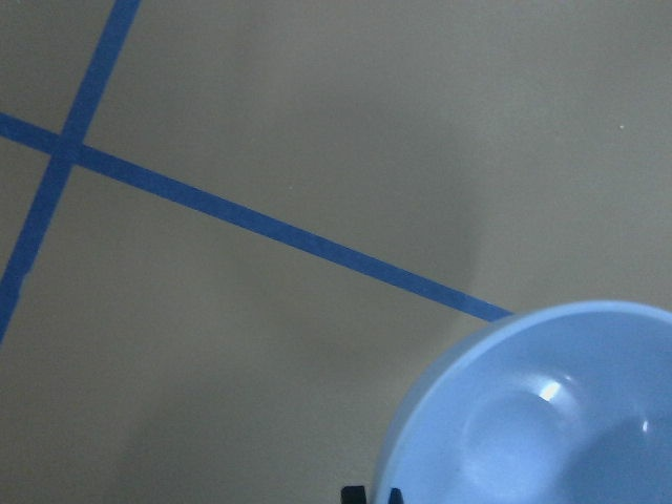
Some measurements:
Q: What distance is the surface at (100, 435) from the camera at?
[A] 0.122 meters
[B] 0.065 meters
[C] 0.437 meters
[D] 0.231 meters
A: D
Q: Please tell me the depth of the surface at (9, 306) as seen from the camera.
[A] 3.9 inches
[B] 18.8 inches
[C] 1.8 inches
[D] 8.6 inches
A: D
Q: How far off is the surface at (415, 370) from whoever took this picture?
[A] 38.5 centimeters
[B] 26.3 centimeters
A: B
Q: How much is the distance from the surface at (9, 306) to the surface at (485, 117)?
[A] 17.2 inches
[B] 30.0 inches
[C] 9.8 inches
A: C
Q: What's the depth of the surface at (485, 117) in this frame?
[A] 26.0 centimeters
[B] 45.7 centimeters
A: A
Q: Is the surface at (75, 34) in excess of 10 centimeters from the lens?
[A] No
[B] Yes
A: B
